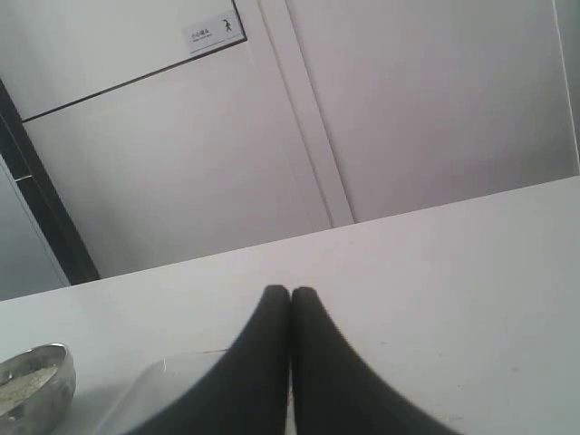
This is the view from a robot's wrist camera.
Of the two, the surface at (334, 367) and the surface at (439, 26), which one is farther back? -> the surface at (439, 26)
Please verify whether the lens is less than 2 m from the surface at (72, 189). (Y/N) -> Y
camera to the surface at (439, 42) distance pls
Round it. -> 0.89 m
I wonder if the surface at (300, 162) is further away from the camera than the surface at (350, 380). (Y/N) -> Y
